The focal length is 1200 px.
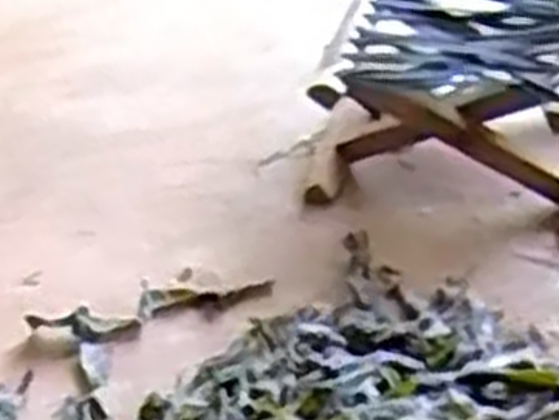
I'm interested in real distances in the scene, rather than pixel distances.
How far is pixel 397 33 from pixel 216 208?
23.0cm

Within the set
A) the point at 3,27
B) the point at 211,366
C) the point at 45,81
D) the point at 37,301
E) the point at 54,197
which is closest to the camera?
the point at 211,366

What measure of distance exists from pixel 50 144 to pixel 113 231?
0.560ft

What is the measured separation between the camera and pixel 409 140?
112.0cm

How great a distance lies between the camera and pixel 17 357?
0.973 meters

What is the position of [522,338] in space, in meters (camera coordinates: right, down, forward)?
(0.184, 0.097, 0.932)

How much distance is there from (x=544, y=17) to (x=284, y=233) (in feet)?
0.991

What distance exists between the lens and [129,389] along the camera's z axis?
92.3cm

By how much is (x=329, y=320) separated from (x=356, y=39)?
266 mm

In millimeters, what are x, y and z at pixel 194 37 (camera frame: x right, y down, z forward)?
(-102, -206, 1433)

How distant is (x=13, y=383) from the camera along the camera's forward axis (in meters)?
0.948

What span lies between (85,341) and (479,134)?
0.385 m

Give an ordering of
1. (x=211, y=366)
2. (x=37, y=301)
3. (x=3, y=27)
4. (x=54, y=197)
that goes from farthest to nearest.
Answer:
(x=3, y=27)
(x=54, y=197)
(x=37, y=301)
(x=211, y=366)

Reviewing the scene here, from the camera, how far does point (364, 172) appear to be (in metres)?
1.137

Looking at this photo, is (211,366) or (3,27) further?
(3,27)

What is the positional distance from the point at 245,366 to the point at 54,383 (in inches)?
6.20

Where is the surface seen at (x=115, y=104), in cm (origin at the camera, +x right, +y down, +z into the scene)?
(-17.9, -11.5, 129.7)

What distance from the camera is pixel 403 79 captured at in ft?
3.496

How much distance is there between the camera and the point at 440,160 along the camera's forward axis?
3.819ft

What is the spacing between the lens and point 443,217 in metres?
1.089

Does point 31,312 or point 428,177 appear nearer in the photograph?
point 31,312

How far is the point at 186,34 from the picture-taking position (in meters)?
1.438

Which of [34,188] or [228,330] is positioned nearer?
[228,330]
